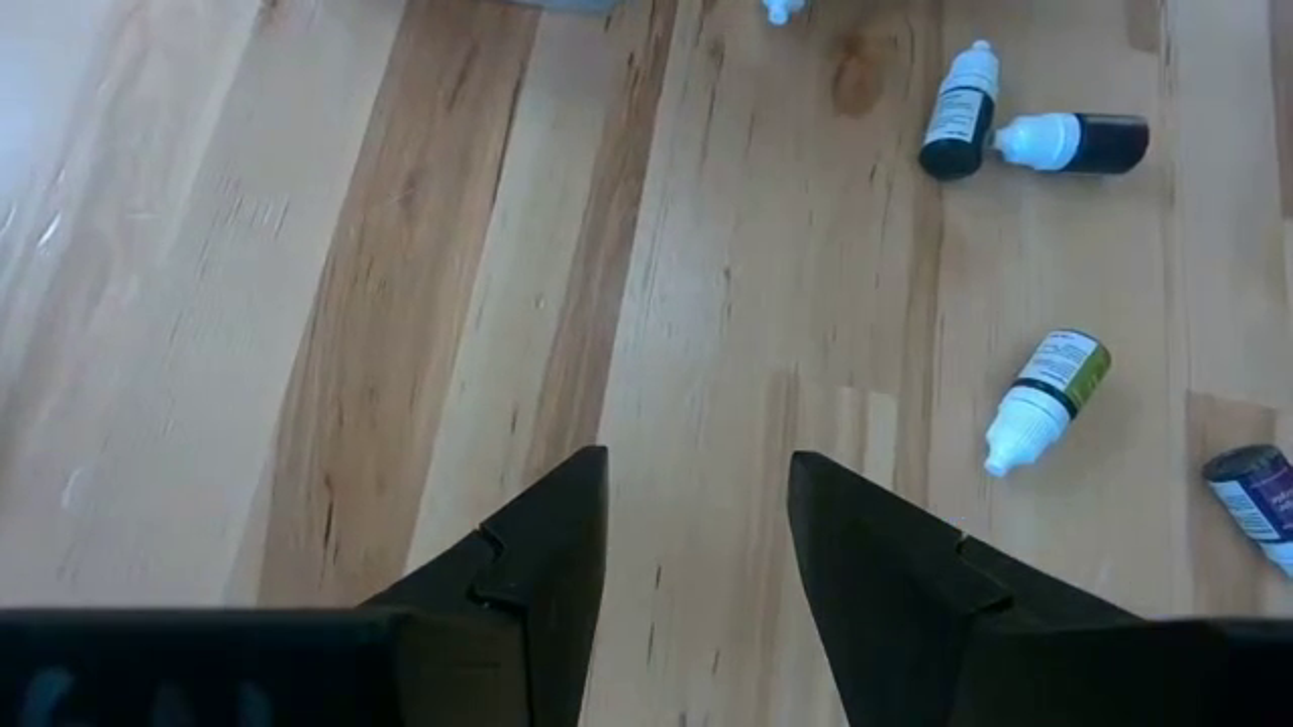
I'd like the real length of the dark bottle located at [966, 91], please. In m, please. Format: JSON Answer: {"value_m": 0.048}
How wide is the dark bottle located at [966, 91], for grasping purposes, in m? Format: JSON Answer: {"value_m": 0.017}
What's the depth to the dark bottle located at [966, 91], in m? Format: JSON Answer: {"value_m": 0.205}
